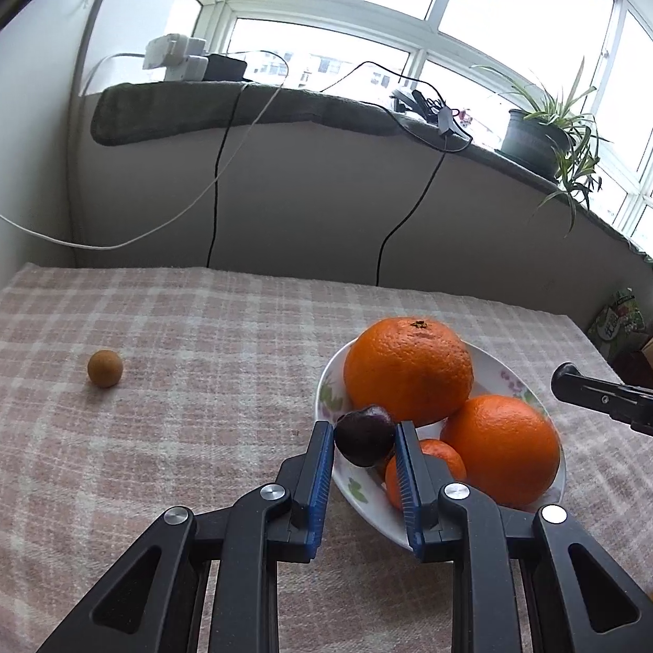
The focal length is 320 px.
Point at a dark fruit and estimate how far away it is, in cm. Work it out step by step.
Location: (363, 433)
Opposite edges: (351, 412), (382, 460)
Size in pixels = √((382 - 351)² + (460 - 412)²) = 57 px
Physical size ≈ 2.1 cm
Depth = focal length · physical size / size in pixels = 320 · 2.1 / 57 = 11.8 cm
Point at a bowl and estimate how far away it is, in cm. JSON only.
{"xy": [360, 485], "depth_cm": 14.9}
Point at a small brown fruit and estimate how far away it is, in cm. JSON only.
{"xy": [104, 365], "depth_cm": 15.8}
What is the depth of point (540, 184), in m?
0.440
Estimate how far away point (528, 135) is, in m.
0.436
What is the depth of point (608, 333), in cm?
70.0
